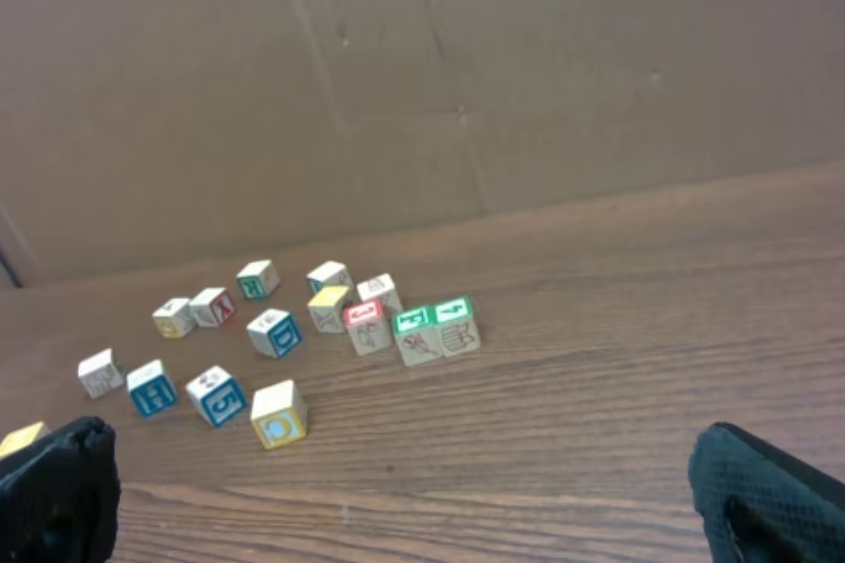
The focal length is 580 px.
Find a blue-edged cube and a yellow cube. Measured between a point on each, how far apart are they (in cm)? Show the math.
Blue-edged cube: at (215, 394), depth ≈ 44.0 cm
Yellow cube: at (277, 417), depth ≈ 39.3 cm
Offset in the image plane ≈ 5.9 cm
Depth offset = 44.0 - 39.3 = 4.7 cm
Distance = sqrt(offset in the image plane^2 + depth offset^2) = sqrt(5.9^2 + 4.7^2) = 7.5 cm
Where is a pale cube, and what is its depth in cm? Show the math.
Pixel: (365, 319)
Opposite edges: (360, 304), (375, 349)
Size in the image = sqrt((375 - 360)^2 + (349 - 304)^2) = 47 px
Actual size ≈ 3.9 cm
Distance from the camera = focal length * actual size / size in the image = 580 * 3.9 / 47 = 48.1 cm
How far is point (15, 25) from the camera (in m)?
0.738
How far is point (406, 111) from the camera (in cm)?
62.7
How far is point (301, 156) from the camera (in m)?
0.695
